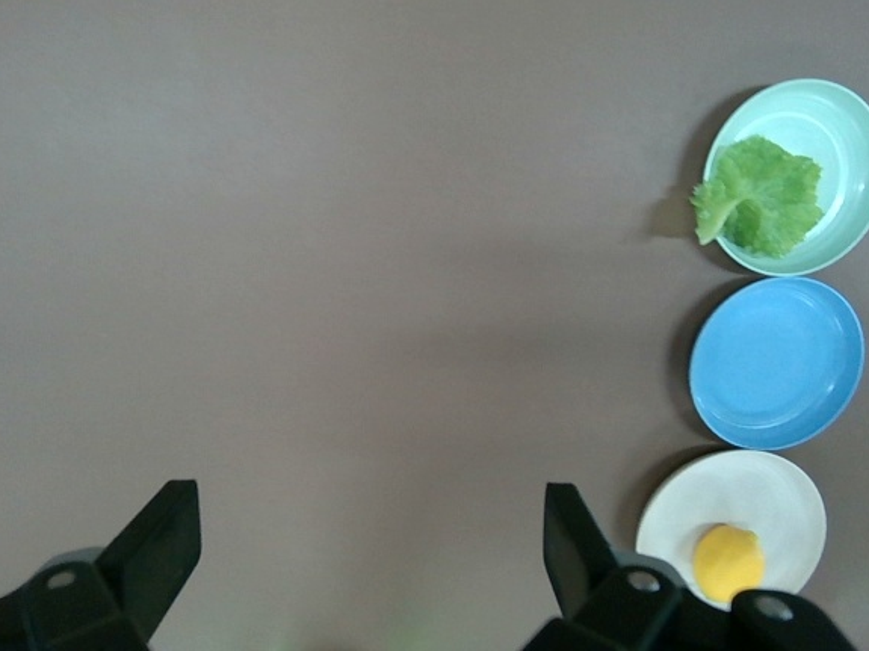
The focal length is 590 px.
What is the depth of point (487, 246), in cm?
61.1
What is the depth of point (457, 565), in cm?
68.1
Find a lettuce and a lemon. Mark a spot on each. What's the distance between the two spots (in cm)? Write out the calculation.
Lettuce: at (759, 197), depth ≈ 59.7 cm
Lemon: at (727, 561), depth ≈ 65.4 cm
Gap across the image ≈ 40.1 cm
Depth gap = 65.4 − 59.7 = 5.7 cm
Total distance = √(gap across the image² + depth gap²) = √(40.1² + 5.7²) = 40.5 cm
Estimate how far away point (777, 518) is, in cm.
69.3
